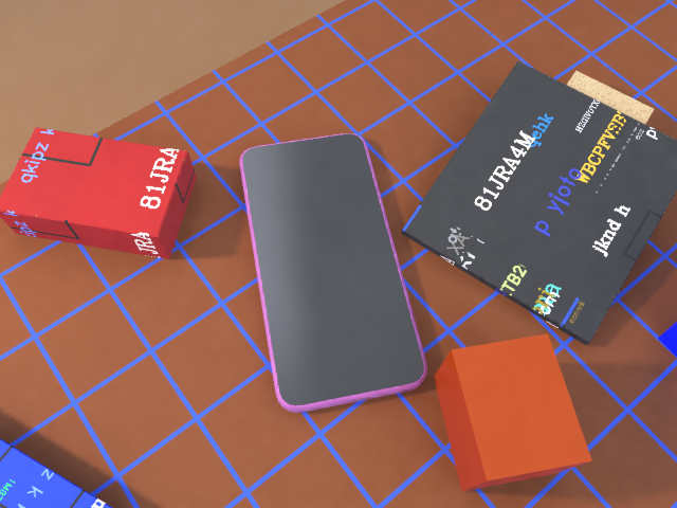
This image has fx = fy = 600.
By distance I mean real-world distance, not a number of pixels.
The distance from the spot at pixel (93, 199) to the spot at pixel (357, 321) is 15.2 cm.
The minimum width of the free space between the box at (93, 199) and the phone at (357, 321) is 2.6 cm.
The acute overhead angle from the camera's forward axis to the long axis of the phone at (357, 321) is 15 degrees.
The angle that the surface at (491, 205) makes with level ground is 11 degrees.
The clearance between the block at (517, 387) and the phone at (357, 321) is 0.4 cm.
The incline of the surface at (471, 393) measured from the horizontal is 0 degrees.
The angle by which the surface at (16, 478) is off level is 8 degrees.
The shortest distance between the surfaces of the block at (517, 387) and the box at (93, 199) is 15.5 cm.
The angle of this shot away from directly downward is 27 degrees.
